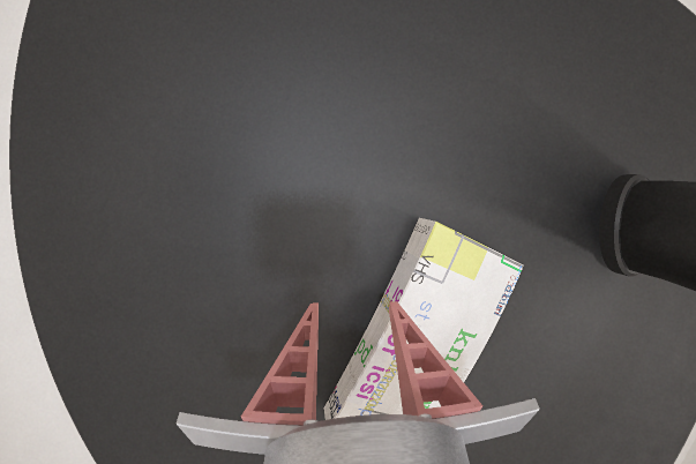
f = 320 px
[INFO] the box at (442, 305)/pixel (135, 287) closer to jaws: The box at (442, 305).
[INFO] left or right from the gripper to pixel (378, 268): Right.
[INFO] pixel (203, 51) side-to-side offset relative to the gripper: 0.089 meters left.
